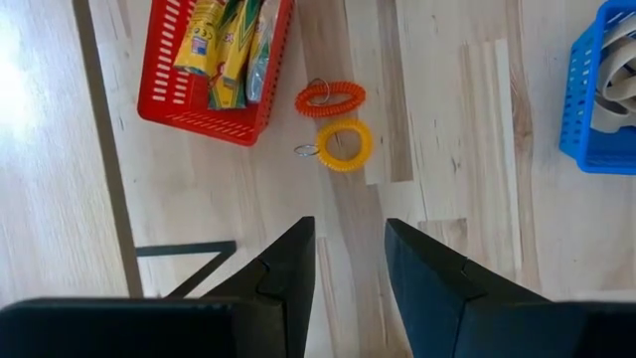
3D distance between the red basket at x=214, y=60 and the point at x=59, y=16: 4 in
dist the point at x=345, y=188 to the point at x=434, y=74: 5 in
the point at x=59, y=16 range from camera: 7 in
